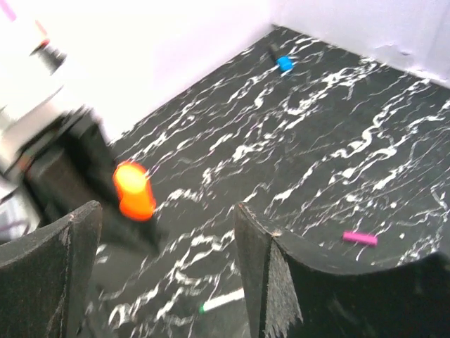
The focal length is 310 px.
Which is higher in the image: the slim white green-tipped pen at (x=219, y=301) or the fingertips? the fingertips
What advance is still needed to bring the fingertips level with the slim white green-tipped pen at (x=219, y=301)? 5.6 cm
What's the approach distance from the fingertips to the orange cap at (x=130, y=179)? 4.1 cm
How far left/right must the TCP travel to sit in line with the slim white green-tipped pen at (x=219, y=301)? 6.3 cm right
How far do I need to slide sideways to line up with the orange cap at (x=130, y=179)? 2.5 cm left
